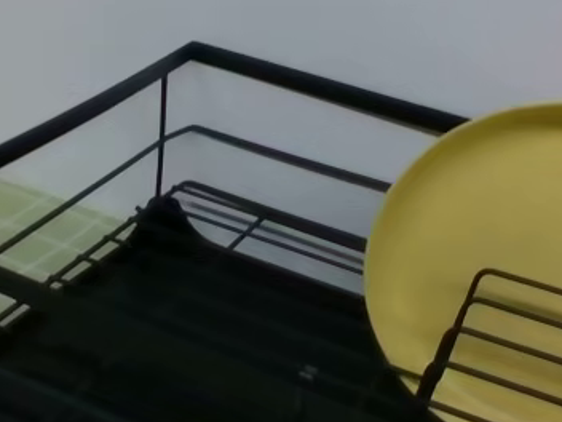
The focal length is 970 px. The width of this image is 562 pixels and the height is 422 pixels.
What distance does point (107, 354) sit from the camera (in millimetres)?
506

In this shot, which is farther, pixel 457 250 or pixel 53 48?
pixel 53 48

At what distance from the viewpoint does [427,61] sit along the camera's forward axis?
554mm

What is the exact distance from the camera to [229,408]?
0.48 meters

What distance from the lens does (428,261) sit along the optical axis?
0.50 metres

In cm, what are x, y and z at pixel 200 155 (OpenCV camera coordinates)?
(-5.3, -3.6, 63.9)

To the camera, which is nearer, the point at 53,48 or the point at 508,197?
the point at 508,197

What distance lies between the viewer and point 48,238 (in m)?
0.62

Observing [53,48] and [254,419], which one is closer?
[254,419]

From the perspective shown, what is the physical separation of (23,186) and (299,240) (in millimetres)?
206

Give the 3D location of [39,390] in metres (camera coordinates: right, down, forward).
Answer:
(-0.115, 0.085, 0.449)

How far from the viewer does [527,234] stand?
491 mm

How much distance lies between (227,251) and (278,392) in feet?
1.03

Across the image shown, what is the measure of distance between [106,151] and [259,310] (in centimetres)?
16.7

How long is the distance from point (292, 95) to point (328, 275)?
0.12 m

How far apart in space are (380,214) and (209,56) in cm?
17.5

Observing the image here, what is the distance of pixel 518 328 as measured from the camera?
494 millimetres

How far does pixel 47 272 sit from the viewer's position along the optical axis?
0.59 metres

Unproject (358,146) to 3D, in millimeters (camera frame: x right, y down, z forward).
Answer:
(46, -39, 595)

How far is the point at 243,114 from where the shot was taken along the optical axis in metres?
0.61

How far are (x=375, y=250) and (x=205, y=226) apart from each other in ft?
0.60
